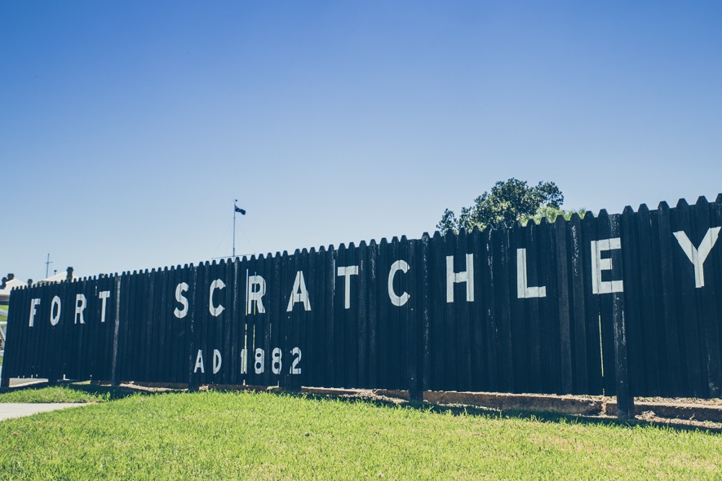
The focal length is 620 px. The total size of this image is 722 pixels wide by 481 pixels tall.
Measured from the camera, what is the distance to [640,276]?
7033 mm

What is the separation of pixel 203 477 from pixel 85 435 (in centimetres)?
231

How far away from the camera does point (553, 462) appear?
4882 millimetres

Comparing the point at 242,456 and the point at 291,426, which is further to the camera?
the point at 291,426

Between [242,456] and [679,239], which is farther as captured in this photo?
[679,239]

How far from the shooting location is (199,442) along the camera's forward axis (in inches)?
236

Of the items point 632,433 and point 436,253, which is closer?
point 632,433

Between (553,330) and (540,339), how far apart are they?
197 millimetres

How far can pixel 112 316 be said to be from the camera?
12729 mm

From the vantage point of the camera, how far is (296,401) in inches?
334

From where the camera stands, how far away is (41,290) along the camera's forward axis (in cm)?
1429

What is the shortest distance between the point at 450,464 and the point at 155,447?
9.14 feet

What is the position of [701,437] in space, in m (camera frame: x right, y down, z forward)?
(3.07, 1.78, 5.59)

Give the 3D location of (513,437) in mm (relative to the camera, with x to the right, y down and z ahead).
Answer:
(1410, 1821, 5739)

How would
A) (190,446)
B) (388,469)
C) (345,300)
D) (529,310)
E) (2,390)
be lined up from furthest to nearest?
(2,390) > (345,300) > (529,310) > (190,446) > (388,469)

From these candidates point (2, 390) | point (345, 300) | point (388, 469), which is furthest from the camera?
point (2, 390)

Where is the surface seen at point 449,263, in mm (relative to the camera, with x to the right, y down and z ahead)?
(1206, 317, 8418)

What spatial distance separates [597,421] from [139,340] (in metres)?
8.90

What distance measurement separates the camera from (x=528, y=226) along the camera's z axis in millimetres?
7855

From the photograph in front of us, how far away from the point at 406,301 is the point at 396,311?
22 cm

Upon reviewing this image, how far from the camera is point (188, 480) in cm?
479

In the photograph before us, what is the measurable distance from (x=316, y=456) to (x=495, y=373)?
10.6 ft

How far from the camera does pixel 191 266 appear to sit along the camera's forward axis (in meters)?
11.8
